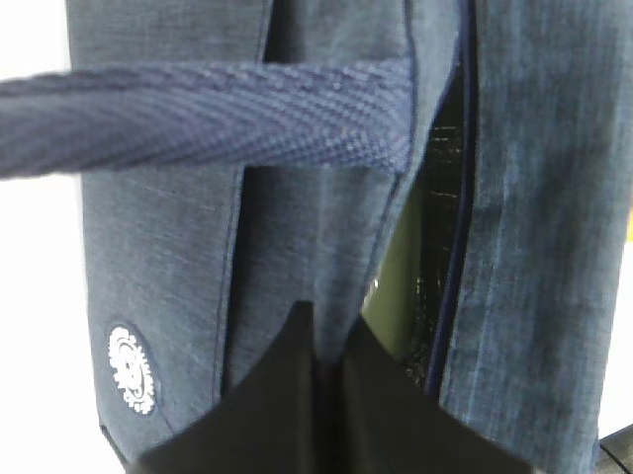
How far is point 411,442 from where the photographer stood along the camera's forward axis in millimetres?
63

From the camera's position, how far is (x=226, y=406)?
0.073 m

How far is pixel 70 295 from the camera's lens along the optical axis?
11.98 inches

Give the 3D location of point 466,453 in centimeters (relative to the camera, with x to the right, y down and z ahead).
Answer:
(1.8, 2.9, 6.1)

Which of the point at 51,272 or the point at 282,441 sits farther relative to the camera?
the point at 51,272

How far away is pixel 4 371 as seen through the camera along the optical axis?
30.1cm

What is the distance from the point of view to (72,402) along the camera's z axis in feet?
1.036

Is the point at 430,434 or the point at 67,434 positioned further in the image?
the point at 67,434

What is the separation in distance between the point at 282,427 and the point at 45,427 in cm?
31.6

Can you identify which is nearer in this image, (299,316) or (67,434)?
(299,316)

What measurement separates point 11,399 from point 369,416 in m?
0.317

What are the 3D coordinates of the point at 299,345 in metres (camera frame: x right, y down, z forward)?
(-0.003, 0.024, 0.094)

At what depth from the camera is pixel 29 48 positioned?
27.7 cm

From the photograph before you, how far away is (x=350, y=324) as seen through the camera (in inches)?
4.04

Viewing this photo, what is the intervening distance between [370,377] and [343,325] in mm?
20

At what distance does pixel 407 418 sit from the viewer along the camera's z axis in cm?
7.1

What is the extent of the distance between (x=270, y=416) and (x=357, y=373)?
2.0 cm
